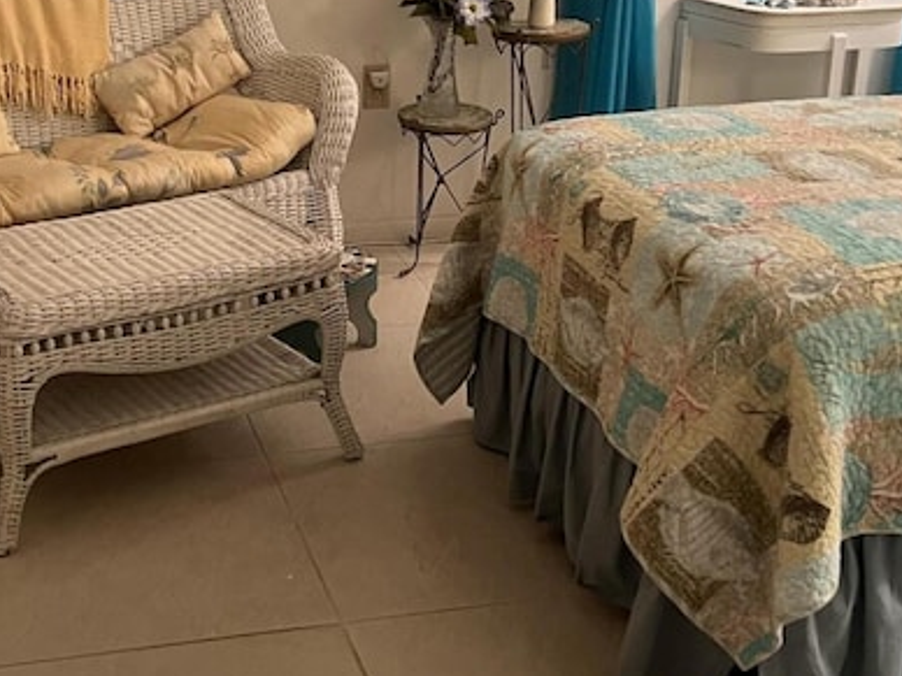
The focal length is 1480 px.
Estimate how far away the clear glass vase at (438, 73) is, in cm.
404.7
